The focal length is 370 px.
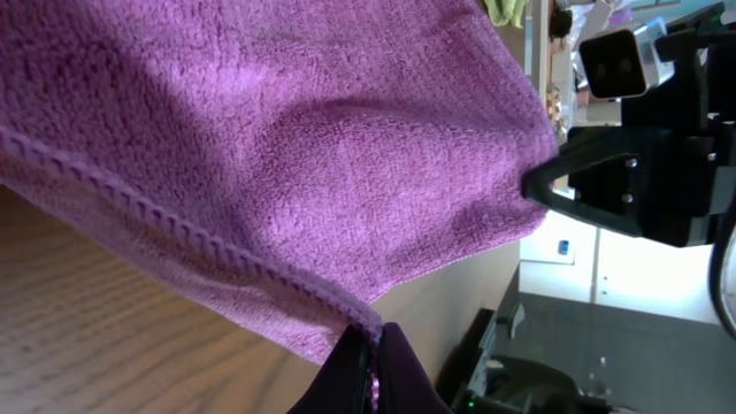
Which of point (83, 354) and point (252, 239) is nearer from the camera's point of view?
point (83, 354)

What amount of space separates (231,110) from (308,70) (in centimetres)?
5.1

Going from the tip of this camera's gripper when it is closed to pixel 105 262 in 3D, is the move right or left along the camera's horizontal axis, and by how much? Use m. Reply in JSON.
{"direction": "left", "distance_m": 0.085}

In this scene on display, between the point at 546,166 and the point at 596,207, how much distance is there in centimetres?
5.3

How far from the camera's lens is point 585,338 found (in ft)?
10.389

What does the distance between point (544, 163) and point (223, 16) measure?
0.596 feet

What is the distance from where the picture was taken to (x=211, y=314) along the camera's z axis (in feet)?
0.512

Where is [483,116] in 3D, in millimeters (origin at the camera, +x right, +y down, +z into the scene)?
(67, -54, 223)

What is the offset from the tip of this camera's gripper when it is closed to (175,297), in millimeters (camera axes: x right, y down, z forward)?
(-74, 0, 46)

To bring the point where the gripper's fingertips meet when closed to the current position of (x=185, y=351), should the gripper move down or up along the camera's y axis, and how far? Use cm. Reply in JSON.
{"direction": "down", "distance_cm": 2.3}

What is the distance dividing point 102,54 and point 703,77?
292 mm

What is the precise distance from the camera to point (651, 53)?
0.716ft

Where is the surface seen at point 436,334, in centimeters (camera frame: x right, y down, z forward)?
(7.2, 13.8, 40.9)

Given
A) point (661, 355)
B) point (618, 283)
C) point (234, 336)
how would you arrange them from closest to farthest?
1. point (234, 336)
2. point (661, 355)
3. point (618, 283)

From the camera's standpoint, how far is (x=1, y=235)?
97 millimetres

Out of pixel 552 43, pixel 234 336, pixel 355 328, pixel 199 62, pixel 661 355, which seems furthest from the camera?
pixel 661 355

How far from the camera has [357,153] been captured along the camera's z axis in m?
0.196

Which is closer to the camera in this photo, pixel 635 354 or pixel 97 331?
pixel 97 331

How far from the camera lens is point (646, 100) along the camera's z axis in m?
0.233

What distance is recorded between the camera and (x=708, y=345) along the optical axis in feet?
9.718

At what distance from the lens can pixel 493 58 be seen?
0.233m

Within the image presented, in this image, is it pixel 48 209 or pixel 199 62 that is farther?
pixel 199 62

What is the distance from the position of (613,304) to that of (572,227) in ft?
2.566

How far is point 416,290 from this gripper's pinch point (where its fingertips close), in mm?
262

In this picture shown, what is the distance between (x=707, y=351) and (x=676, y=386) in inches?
19.35

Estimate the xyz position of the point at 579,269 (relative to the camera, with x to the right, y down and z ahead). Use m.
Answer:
(1.967, 0.584, 3.509)

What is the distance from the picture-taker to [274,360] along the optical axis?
19.2 centimetres
